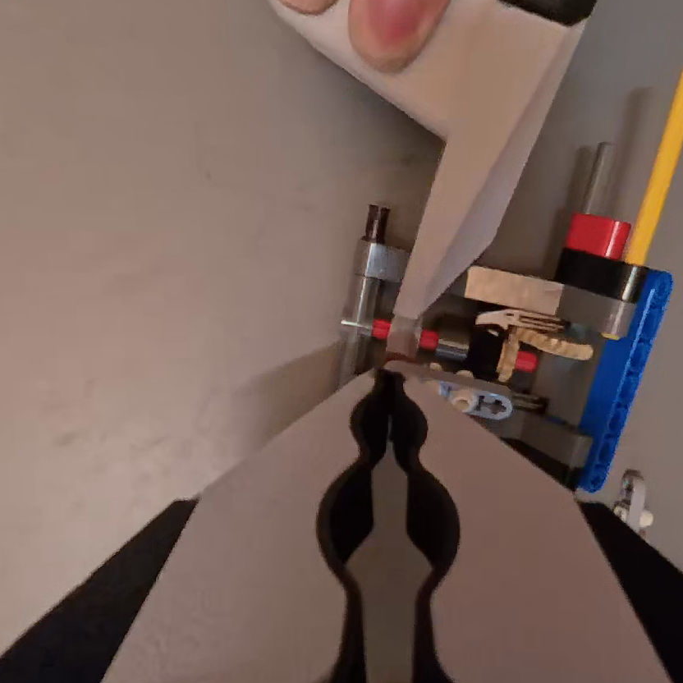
In this image, the depth of the surface at x=439, y=475 is roughly 3.9 inches.
From the lens, the surface at x=662, y=575 is about 3.1 inches away.
From where the picture was taken, the surface at x=492, y=230 is about 5.7 inches away.
The range from the camera to the surface at x=98, y=107 is 6.8 inches.
The surface at x=597, y=469 has a depth from the camera of 6.0 inches.
The surface at x=161, y=624 appears at a camera distance of 3.0 inches.
